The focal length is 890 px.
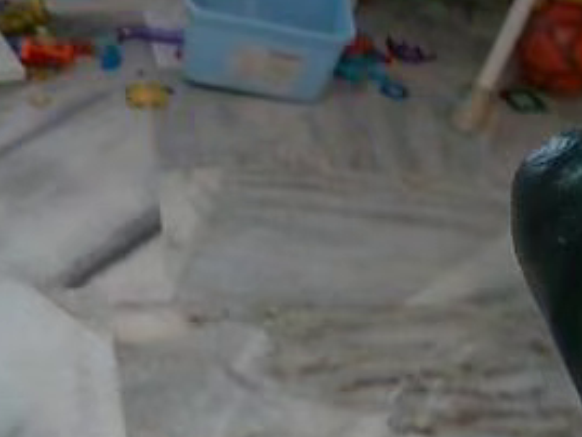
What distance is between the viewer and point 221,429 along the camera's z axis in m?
1.07

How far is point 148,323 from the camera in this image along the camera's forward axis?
1175mm

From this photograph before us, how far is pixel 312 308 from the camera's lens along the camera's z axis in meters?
1.25

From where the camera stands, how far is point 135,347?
1.14m

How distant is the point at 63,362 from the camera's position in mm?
1107

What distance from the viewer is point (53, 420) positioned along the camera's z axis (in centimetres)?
104.1

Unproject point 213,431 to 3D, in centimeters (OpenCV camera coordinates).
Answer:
(-9.4, 24.8, 107.0)

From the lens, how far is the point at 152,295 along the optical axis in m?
1.21

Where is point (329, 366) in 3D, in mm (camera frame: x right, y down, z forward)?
(47, 187, 1174)

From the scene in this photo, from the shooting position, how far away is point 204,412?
1.09 meters

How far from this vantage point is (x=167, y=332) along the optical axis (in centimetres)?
117.1
